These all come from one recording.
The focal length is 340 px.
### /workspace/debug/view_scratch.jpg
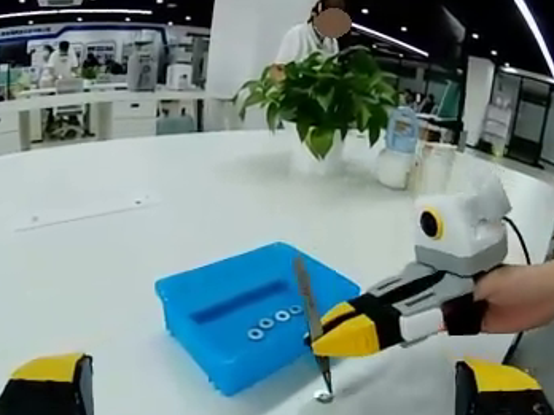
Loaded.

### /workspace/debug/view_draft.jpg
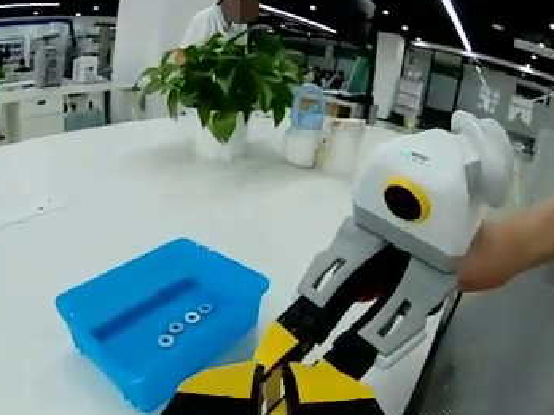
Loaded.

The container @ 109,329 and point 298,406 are 26.5 centimetres apart.
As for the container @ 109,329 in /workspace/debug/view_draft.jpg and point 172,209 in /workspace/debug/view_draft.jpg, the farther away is point 172,209 in /workspace/debug/view_draft.jpg.
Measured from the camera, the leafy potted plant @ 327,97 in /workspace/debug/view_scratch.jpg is 67.9 centimetres away.
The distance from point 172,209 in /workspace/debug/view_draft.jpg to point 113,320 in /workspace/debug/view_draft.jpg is 27.7 centimetres.
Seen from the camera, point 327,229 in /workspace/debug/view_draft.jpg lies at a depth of 54.0 centimetres.
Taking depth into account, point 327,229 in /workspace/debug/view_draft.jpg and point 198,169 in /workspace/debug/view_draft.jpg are 35.0 centimetres apart.
